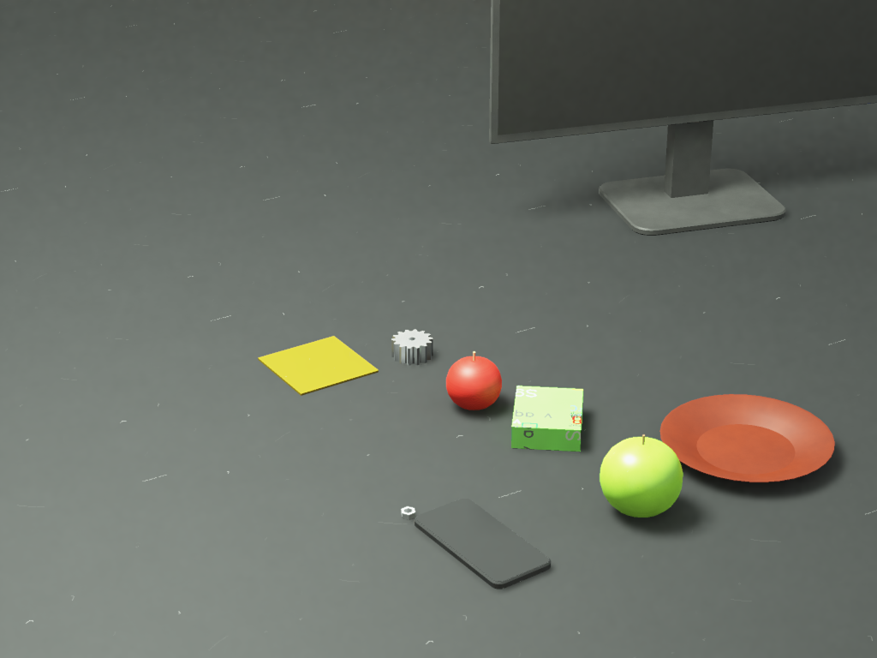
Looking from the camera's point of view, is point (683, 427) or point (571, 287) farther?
point (571, 287)

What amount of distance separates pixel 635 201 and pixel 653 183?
0.228 ft

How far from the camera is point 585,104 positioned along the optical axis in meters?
2.433

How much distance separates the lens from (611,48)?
2.407 m

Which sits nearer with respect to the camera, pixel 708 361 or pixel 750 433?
pixel 750 433

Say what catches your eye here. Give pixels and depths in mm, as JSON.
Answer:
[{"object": "monitor", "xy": [676, 86], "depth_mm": 2458}, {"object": "plate", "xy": [748, 438], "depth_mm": 1984}]

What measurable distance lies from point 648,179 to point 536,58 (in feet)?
1.007

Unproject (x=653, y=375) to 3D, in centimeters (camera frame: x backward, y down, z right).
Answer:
(-211.6, 5.3, 24.3)

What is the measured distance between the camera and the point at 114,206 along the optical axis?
100.01 inches

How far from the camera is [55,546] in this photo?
71.19 inches

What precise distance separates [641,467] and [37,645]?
591mm

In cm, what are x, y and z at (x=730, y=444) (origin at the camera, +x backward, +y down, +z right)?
(-197.3, 12.1, 30.7)

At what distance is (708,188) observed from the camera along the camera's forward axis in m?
2.554

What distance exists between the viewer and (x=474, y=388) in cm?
201.1

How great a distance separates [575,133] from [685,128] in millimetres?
160

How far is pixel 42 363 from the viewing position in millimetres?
2140

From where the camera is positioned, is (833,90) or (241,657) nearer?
(241,657)

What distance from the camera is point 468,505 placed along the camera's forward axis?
185.8 cm
